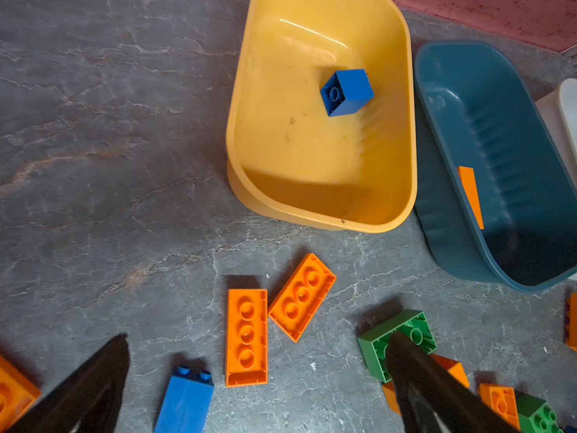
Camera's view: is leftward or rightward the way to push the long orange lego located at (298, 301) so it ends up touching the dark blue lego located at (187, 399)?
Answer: Leftward.
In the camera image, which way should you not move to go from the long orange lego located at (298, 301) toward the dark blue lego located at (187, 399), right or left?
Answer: Right.
